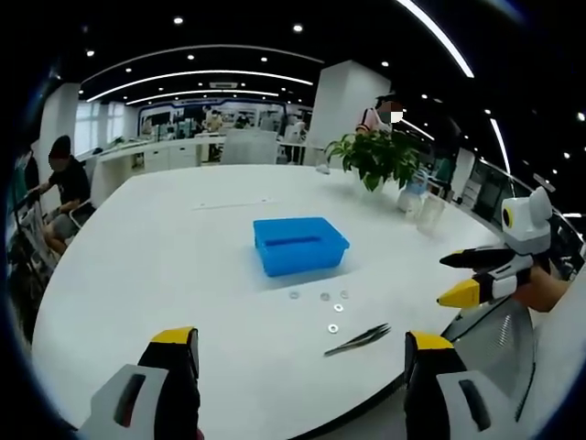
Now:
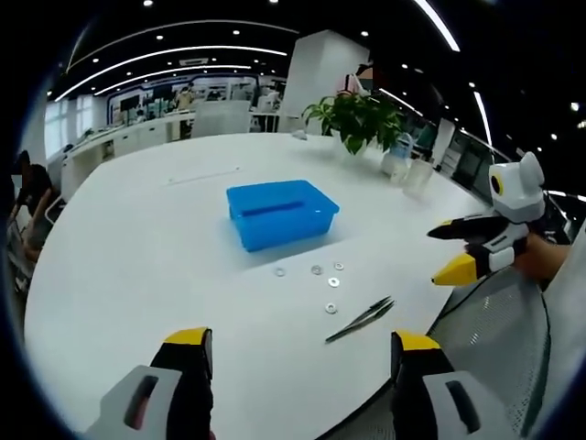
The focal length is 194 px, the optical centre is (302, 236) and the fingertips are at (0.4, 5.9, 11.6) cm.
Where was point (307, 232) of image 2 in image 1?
[320, 263]
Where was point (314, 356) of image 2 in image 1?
[314, 366]
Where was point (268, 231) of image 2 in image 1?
[287, 261]
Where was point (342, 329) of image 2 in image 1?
[341, 346]
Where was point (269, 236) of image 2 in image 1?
[288, 265]
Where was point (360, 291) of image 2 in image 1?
[361, 317]
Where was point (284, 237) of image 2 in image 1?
[300, 267]
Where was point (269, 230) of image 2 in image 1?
[288, 260]
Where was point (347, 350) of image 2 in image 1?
[343, 364]
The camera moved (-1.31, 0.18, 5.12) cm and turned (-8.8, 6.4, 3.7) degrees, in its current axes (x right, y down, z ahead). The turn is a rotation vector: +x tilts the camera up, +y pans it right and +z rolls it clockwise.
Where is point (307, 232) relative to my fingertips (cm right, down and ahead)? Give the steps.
In image 1: (320, 263)
Lens distortion: small
With the camera's turn undone = (320, 263) rotated by (8.8, -6.4, -3.7) degrees = (299, 232)
Parallax in x = 299 - 307 = -8 px, too small to triangulate
Depth ≈ 32.5 cm
Right of the camera = (x - centre x) * depth / focal length = (307 - 302) * 32.5 / 194 = 0.8 cm
Down from the camera = (y - centre y) * depth / focal length = (232 - 236) * 32.5 / 194 = -0.7 cm
From the fingertips = (right, down, depth) - fingertips = (0.8, -0.7, 32.5) - (0.4, 5.9, 11.6) = (0.4, -6.6, 20.9) cm
Between the fingers? no
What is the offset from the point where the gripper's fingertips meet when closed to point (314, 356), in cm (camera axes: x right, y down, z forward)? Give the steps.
In image 1: (314, 366)
Lens distortion: too large to triangulate
Depth ≈ 18.3 cm
Right of the camera ≈ 1.3 cm
Down from the camera ≈ 13.1 cm
From the fingertips = (right, down, depth) - fingertips = (1.3, 13.1, 18.3) - (0.4, 5.9, 11.6) = (0.9, 7.2, 6.7) cm
Between the fingers? no
